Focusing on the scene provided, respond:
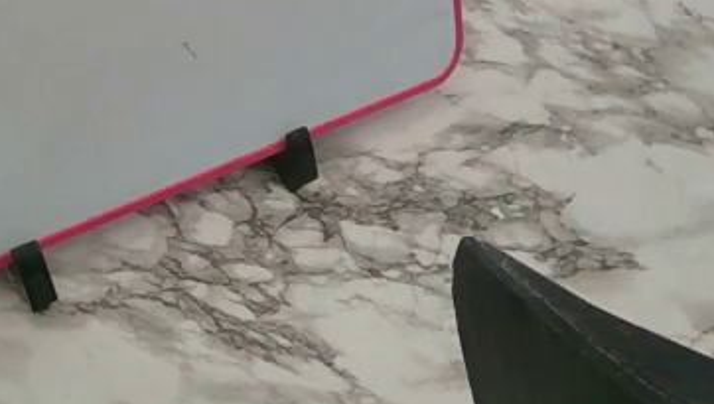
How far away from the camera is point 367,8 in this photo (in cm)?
46.9

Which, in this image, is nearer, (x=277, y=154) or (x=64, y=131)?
(x=64, y=131)

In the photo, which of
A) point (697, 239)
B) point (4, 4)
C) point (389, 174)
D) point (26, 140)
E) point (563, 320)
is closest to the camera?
point (563, 320)

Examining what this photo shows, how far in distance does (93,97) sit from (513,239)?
256 millimetres

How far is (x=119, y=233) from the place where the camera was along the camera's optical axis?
0.433m

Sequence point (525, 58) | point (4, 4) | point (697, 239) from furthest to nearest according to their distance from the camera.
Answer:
point (525, 58), point (697, 239), point (4, 4)

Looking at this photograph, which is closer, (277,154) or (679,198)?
(277,154)

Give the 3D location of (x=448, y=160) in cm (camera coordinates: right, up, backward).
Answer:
(5.3, 2.6, -53.0)

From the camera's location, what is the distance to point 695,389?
0.089m

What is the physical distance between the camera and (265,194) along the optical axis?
474mm

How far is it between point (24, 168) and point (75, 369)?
0.317 feet

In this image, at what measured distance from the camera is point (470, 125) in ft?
1.806

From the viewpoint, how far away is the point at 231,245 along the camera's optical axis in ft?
1.475

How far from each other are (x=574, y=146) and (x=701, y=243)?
9.3 cm

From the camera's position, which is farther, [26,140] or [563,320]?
[26,140]

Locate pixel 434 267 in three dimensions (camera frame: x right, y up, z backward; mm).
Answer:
(41, -35, -483)

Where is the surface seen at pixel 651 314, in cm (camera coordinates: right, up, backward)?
(16.3, -6.2, -51.3)

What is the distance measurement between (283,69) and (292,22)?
2.5 centimetres

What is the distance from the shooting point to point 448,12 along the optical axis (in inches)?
20.06

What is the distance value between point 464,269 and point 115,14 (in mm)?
281

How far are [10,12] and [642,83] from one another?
0.442 m

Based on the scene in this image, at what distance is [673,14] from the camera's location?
0.681 metres

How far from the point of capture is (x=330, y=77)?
0.468 m
